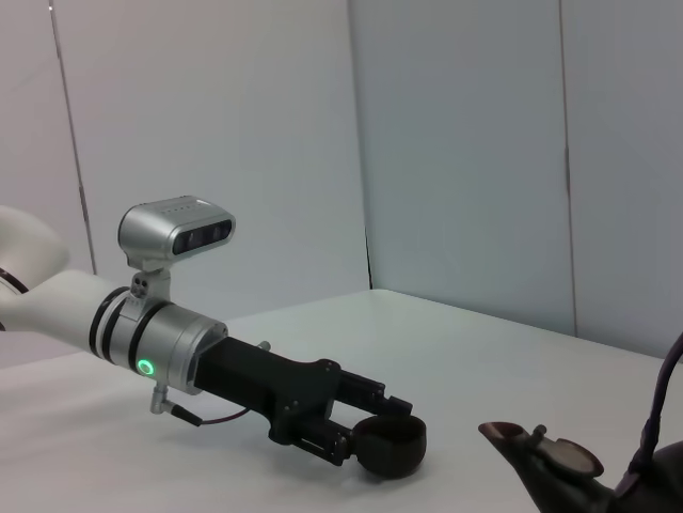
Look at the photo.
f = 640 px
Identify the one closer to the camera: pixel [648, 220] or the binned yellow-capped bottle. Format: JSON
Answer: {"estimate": null}
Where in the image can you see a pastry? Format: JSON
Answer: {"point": null}
Work out how far pixel [497, 439] is from pixel [395, 342]. Measure in centimetres. Format: JSON
Answer: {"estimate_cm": 47.1}
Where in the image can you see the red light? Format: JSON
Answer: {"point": null}
Which is the more distant of pixel [161, 335] and pixel [640, 250]? Format: JSON
Answer: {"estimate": "pixel [640, 250]"}
Find a green light. Give the pixel, then the depth in centimetres. Format: JSON
Answer: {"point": [145, 368], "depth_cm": 45.9}
